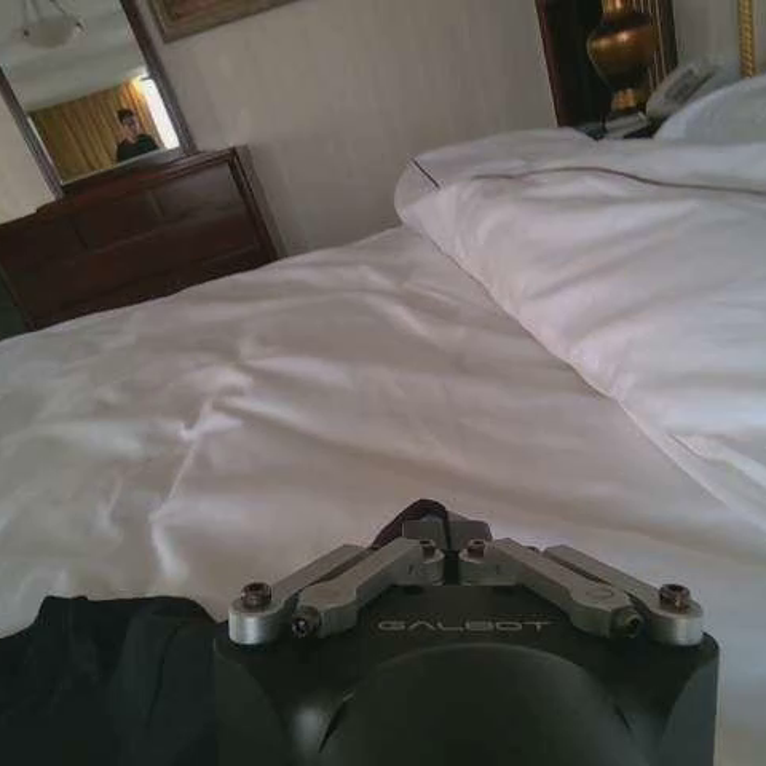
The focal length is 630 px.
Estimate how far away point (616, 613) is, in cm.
11.7
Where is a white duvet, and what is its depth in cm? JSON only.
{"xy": [198, 439], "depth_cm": 61.0}
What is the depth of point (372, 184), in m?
3.212
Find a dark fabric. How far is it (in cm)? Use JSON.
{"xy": [106, 682], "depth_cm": 34.2}
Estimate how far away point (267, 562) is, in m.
0.411
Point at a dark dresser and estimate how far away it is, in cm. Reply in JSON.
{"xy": [161, 230], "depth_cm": 269.2}
